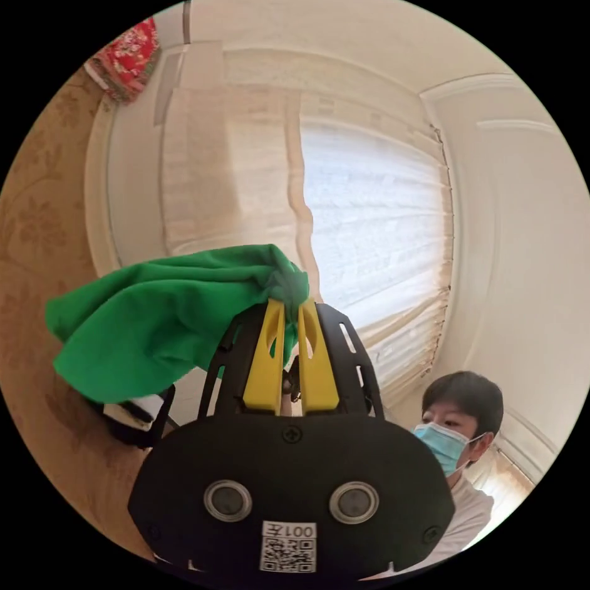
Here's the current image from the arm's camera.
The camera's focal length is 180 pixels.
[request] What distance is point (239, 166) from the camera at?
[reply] 61.4 cm
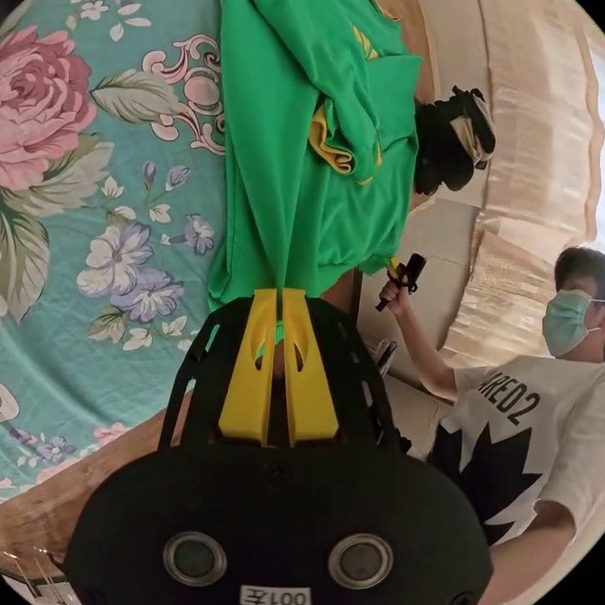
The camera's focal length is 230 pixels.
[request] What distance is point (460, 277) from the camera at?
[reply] 127.1 cm
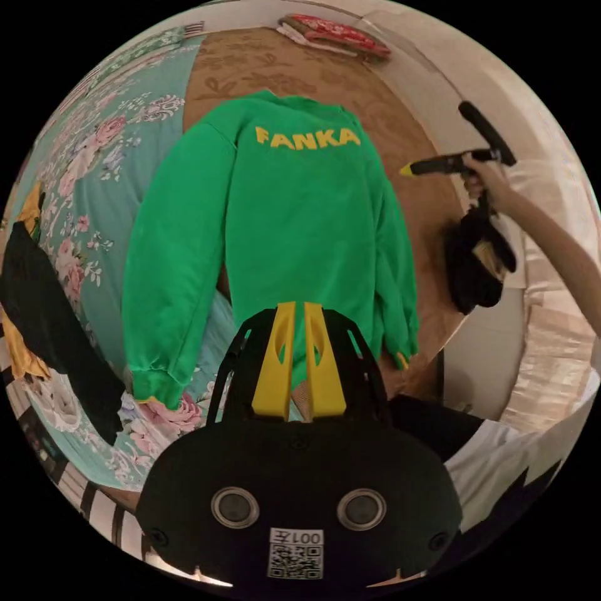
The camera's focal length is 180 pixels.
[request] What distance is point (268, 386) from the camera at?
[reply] 6.9 cm
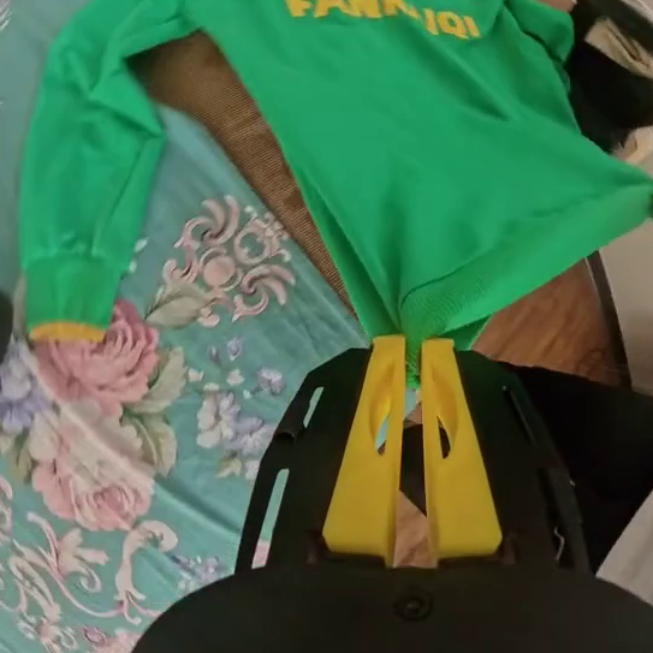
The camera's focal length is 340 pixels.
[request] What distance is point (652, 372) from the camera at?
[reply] 124.1 cm
